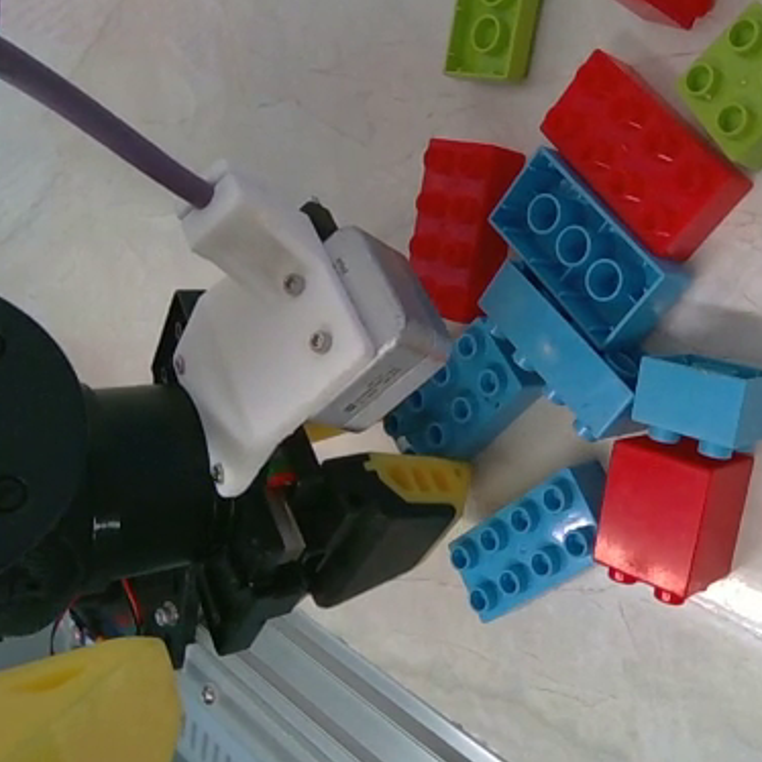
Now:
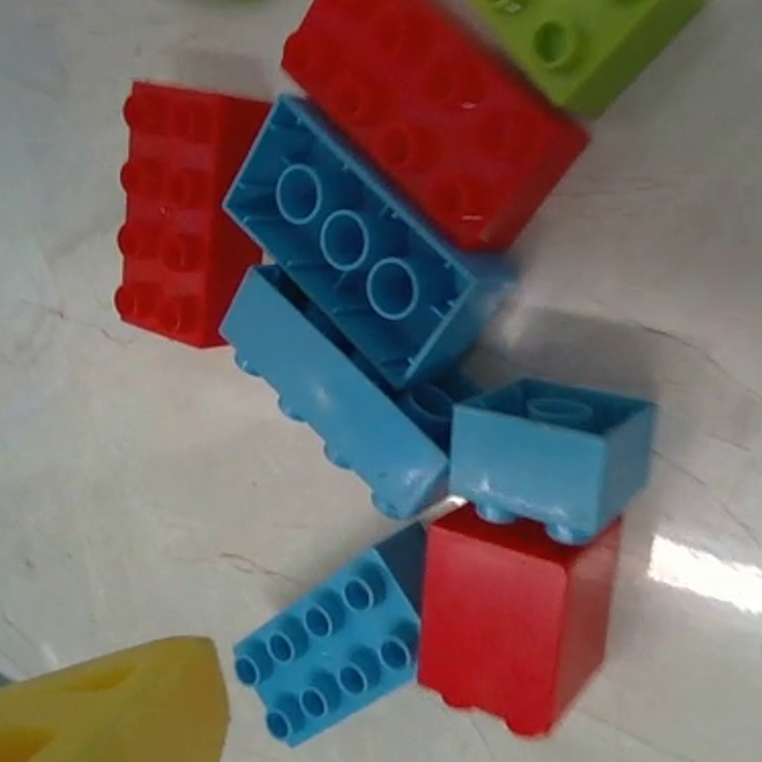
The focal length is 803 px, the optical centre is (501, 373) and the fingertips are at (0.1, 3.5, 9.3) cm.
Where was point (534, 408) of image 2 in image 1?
[696, 364]
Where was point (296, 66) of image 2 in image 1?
[551, 129]
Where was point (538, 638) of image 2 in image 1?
[684, 525]
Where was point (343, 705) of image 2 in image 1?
[531, 586]
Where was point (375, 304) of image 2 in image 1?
[590, 290]
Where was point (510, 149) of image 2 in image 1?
[695, 189]
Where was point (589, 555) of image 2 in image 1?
[727, 470]
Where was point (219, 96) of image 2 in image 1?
[493, 148]
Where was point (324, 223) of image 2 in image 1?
[560, 234]
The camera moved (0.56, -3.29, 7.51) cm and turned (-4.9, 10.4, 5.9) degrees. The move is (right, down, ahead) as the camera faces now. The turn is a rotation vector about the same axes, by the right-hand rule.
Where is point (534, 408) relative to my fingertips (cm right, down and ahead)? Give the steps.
Match in image 1: (696, 364)
Lens distortion: small
Corrected for the turn = (696, 364) rotated by (4.9, -10.4, -5.9) degrees = (542, 284)
Disparity in y = 284 − 408 = -124 px
Pixels from centre = 284 − 373 = -89 px
Depth = (focal length × move down − pixels from centre × move ahead) / disparity = (803 × (-3.29) − (-89) × 7.51) / (-124) = (-2641.87 − (-668.39)) / (-124) = -1973.48 / (-124) = 15.9 cm
Right of the camera = (x − centre x) × depth / focal length = (534 − 501) × 15.9 / 803 = 0.7 cm
Down from the camera = (y − centre y) × depth / focal length = (408 − 373) × 15.9 / 803 = 0.7 cm
Offset = (right, down, depth) − fingertips = (0.7, 0.7, 15.9) − (0.1, 3.5, 9.3) = (0.6, -2.8, 6.6) cm
Would the fingertips close on that exact spot? no
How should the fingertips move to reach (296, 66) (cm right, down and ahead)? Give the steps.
Match in image 1: (551, 129)
Lens distortion: small
Corrected for the turn = (551, 129) rotated by (4.9, -10.4, -5.9) degrees = (374, 53)
Disparity in x = 374 − 296 = 78 px
Pixels from centre = 374 − 501 = -127 px
Depth = (focal length × move right − pixels from centre × move ahead) / disparity = (803 × 0.56 − (-127) × 7.51) / 78 = (449.68 − (-953.77)) / 78 = 1403.45 / 78 = 18.0 cm
Right of the camera = (x − centre x) × depth / focal length = (296 − 501) × 18.0 / 803 = -4.6 cm
Down from the camera = (y − centre y) × depth / focal length = (66 − 373) × 18.0 / 803 = -6.9 cm
Offset = (right, down, depth) − fingertips = (-4.6, -6.9, 18.0) − (0.1, 3.5, 9.3) = (-4.7, -10.4, 8.7) cm
Would the fingertips close on that exact spot? no
